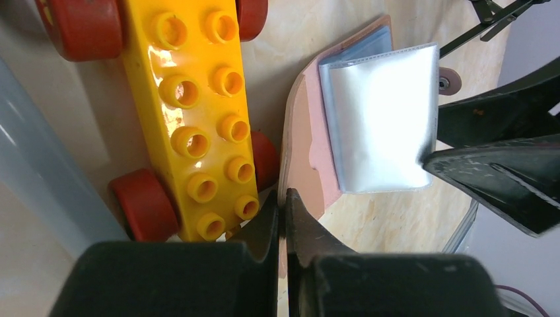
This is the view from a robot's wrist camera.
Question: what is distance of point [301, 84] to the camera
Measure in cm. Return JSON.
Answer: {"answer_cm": 15.1}

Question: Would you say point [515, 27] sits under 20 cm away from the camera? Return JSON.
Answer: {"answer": false}

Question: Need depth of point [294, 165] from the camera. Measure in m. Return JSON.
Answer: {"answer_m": 0.159}

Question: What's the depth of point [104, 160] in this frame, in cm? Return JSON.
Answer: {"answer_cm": 9.8}

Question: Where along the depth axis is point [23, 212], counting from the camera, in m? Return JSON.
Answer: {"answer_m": 0.087}

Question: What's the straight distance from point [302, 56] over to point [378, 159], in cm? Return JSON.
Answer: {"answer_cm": 7.9}

